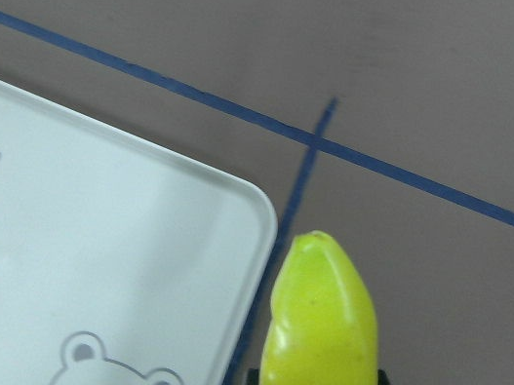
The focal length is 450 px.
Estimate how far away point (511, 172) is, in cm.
35.4
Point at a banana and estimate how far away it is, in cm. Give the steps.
Pixel: (321, 336)
Endpoints: (271, 308), (373, 308)
Apparent size = 373 - 271 = 102 px
True size ~ 3.5 cm
Depth = focal length * true size / apparent size = 450 * 3.5 / 102 = 15.4 cm
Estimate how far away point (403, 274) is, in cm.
35.0
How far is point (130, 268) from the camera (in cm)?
35.9
